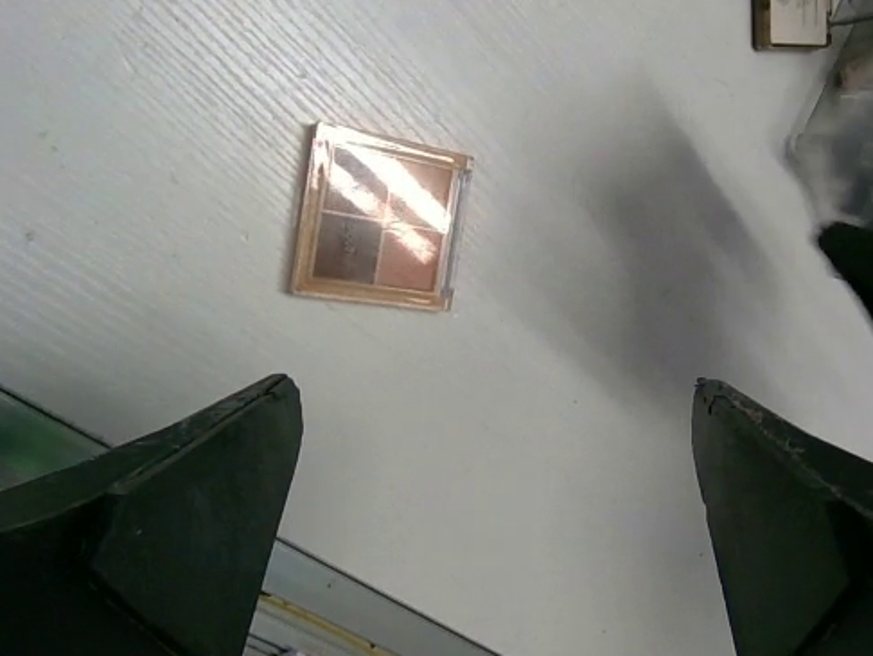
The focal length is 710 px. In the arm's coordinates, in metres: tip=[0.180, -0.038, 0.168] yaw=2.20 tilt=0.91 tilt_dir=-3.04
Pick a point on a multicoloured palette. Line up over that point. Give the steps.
Multicoloured palette: at (381, 198)
Spot straight below the gripper: (294, 310)
Offset right in the picture ≈ 0.035 m
Offset up in the picture ≈ 0.045 m
Picture right, in the arm's axes = (cos(yaw), sin(yaw)) = (cos(2.20), sin(2.20)) = (-0.589, 0.808)
Picture up, in the arm's axes = (-sin(yaw), cos(yaw)) = (-0.808, -0.589)
Move = offset right × picture right + offset up × picture up = 0.035 × (-0.589, 0.808) + 0.045 × (-0.808, -0.589) = (-0.057, 0.002) m
Goal = tip + move = (0.180, -0.038) + (-0.057, 0.002) = (0.123, -0.036) m
Length of the move = √((-0.057)² + 0.002²) = 0.057 m
Lined up already (within 0.02 m)? 0.057 ≥ 0.02, so no
